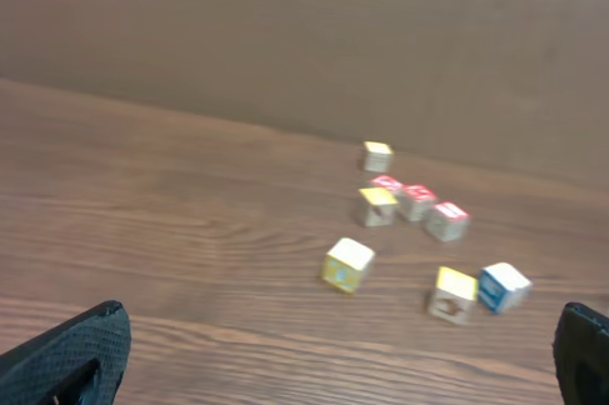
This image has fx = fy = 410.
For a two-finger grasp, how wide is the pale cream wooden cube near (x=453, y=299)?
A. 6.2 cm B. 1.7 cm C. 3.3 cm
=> C. 3.3 cm
